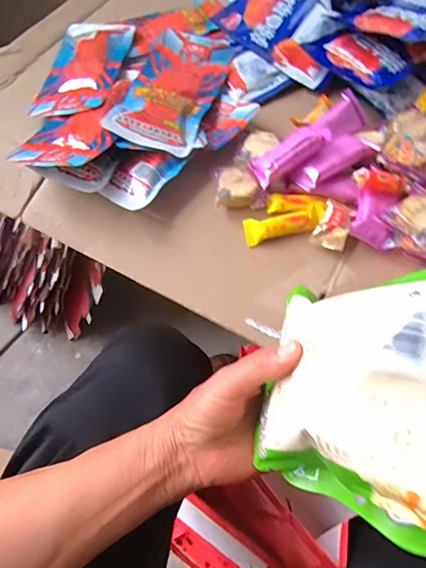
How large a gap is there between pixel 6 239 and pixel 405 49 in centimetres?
66.6

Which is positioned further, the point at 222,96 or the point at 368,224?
the point at 222,96

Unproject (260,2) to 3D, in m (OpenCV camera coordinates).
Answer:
(0.064, -0.381, 0.574)

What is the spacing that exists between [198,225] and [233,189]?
2.04 inches

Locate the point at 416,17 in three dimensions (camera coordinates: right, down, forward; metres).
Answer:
(0.238, -0.312, 0.496)

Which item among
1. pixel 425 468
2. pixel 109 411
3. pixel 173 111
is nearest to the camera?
pixel 425 468

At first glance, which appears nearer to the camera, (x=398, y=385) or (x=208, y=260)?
(x=398, y=385)

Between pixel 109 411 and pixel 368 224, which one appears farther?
pixel 368 224

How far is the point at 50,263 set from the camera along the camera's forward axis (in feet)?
2.16

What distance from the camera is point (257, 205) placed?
44.3 centimetres

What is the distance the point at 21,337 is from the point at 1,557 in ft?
2.14

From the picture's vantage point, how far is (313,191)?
0.44 metres

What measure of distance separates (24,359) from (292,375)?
2.501 ft

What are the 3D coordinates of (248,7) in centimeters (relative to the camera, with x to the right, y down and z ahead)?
(4.7, -37.0, 56.7)

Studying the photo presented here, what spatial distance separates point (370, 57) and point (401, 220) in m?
0.23

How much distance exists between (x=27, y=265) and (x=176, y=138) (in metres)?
0.40

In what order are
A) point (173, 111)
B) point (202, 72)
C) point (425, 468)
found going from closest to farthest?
point (425, 468), point (173, 111), point (202, 72)

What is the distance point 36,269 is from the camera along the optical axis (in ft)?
2.28

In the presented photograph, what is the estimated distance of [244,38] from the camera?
54.5 centimetres

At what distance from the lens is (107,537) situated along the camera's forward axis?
0.29 metres

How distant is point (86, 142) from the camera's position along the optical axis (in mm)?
450

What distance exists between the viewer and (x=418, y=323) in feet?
0.69

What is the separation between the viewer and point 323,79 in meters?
0.53
